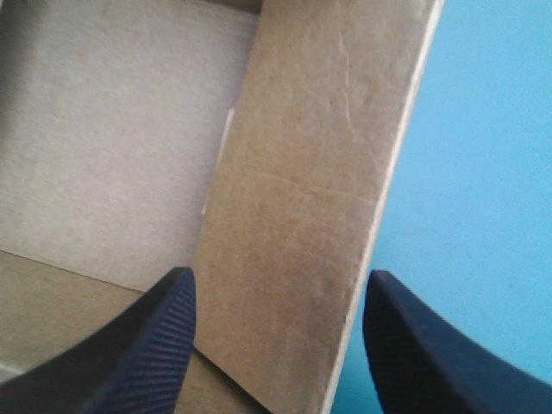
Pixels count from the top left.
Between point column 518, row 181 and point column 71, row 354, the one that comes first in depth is point column 71, row 354.
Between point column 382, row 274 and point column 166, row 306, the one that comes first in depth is point column 166, row 306.
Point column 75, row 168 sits 25.8 cm from the camera.
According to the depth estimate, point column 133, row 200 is 25.4 cm from the camera.
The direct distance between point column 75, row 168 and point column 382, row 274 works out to 20.9 cm.
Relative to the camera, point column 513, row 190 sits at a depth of 25.4 cm.
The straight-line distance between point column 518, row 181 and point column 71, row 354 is 25.6 cm.
